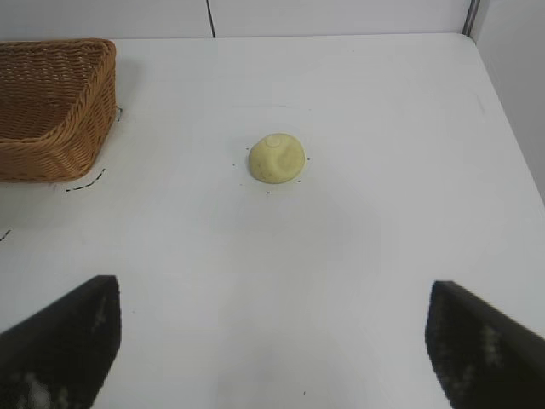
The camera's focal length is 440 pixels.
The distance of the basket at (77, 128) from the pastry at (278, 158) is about 214 millimetres.
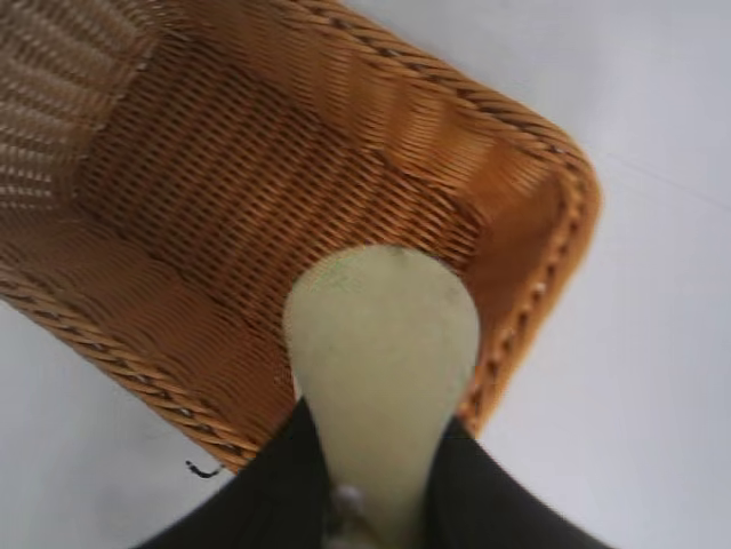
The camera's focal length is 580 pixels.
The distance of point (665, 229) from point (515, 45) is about 123 millimetres.
